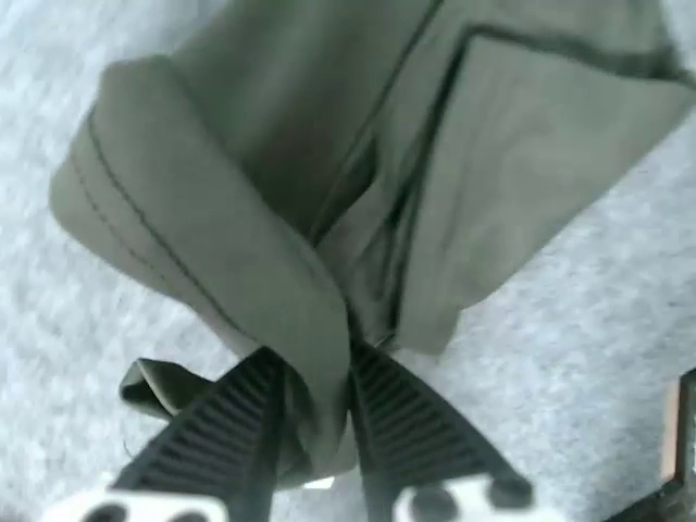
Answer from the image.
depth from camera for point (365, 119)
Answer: about 0.181 meters
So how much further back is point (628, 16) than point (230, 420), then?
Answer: about 0.075 meters
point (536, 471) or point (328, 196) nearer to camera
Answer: point (328, 196)
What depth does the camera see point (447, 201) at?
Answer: about 0.186 meters
